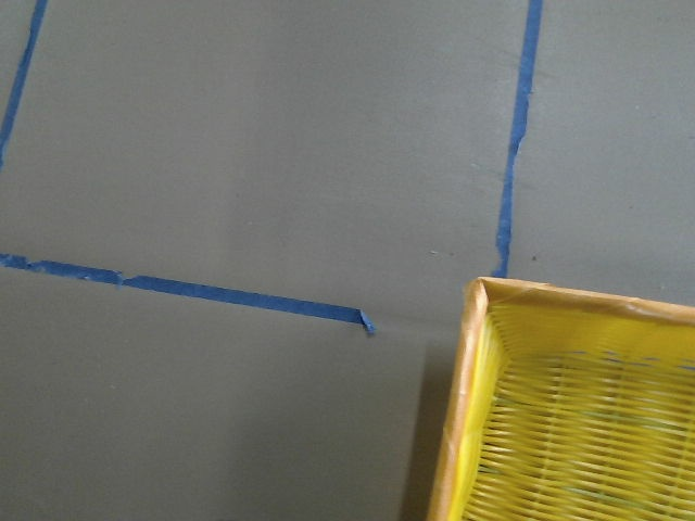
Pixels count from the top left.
Q1. For this image, determine the depth of the spot at (67,246). Measure in centimetres.
A1. 38.5

Q2. What is the depth value of the spot at (47,84), in centimetres?
A2. 41.3

Q3. Between the spot at (552,207) and the spot at (267,122), what's the distance, in centimetres?
A3. 21.8

